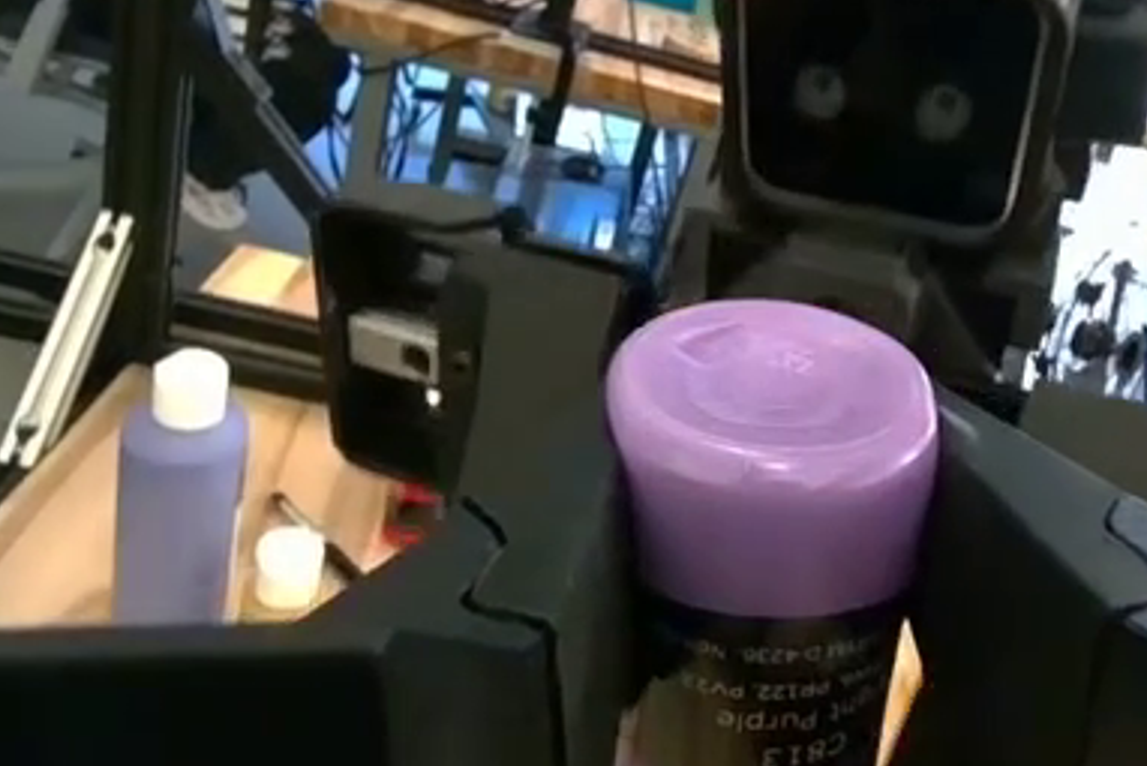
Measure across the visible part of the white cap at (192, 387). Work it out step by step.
Physical size ≈ 3.3 cm
Edges: (192, 349), (192, 431)
Apparent size = 431 - 349 = 82 px
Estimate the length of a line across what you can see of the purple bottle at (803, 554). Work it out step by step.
Physical size ≈ 2.4 cm
Edges: (638, 554), (914, 554)
Apparent size = 914 - 638 = 276 px
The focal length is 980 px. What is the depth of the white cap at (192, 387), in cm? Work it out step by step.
Depth = focal length * physical size / apparent size = 980 * 3.3 / 82 = 39.4 cm
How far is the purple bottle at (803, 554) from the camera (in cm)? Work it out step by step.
Depth = focal length * physical size / apparent size = 980 * 2.4 / 276 = 8.5 cm
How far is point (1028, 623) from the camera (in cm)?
7.3
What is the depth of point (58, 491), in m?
0.527
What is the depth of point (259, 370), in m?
0.650
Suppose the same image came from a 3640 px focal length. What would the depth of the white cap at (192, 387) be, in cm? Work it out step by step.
Depth = focal length * physical size / apparent size = 3640 * 3.3 / 82 = 146.5 cm
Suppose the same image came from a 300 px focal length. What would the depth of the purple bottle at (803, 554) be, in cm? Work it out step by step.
Depth = focal length * physical size / apparent size = 300 * 2.4 / 276 = 2.6 cm
